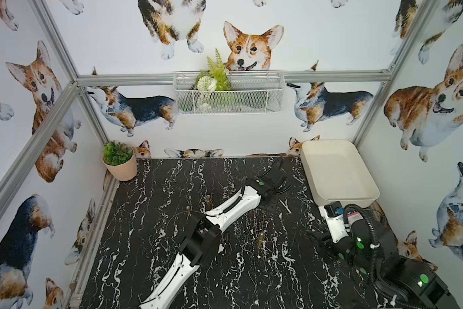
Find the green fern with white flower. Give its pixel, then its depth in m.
(217, 78), 0.833 m
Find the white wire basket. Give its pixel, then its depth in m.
(218, 92), 0.857 m
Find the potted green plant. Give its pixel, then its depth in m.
(119, 159), 1.056 m
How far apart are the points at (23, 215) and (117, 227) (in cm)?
35.4
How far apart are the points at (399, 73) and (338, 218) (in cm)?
70.4
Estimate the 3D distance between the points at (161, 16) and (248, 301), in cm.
97.1
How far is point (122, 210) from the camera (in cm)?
105.7
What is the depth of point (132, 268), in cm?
89.3
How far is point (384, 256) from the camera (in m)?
0.475
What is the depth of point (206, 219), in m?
0.642
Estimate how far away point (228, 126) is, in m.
1.130
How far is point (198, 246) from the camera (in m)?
0.646
